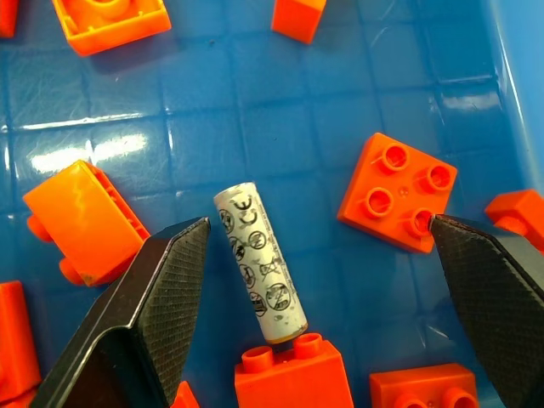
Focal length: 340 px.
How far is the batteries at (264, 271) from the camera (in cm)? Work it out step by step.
Physical span: about 4.9 cm
Endpoints: (233, 186), (289, 340)
Apparent span = sqrt((289 - 233)^2 + (340 - 186)^2) = 164 px
Distance from the camera = focal length * physical span / apparent span = 340 * 4.9 / 164 = 10.2 cm
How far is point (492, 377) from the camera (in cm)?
7.1
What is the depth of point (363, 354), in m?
0.110
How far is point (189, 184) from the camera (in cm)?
11.4
